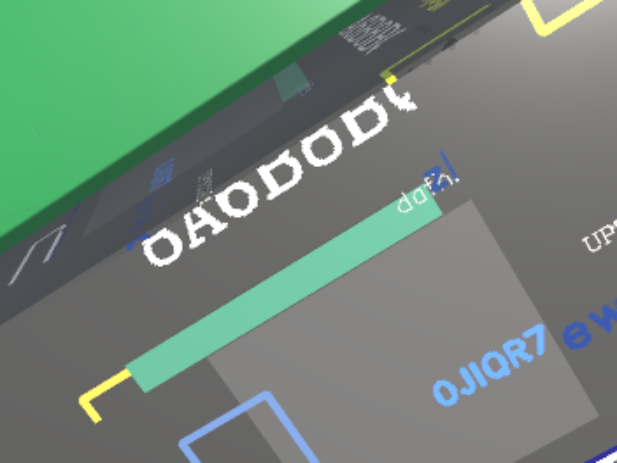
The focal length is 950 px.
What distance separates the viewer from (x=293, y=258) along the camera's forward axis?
0.488ft

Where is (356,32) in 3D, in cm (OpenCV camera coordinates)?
(0.9, -4.0, 19.3)

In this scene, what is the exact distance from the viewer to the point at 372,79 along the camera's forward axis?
14.8cm

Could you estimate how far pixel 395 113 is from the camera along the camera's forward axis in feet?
0.471

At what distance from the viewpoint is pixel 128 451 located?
15.6 centimetres

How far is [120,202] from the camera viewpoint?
0.181m

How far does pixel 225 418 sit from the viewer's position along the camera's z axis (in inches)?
6.13

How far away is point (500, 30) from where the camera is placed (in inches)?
5.57

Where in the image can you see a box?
(346,337)

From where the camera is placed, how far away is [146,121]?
0.207 m
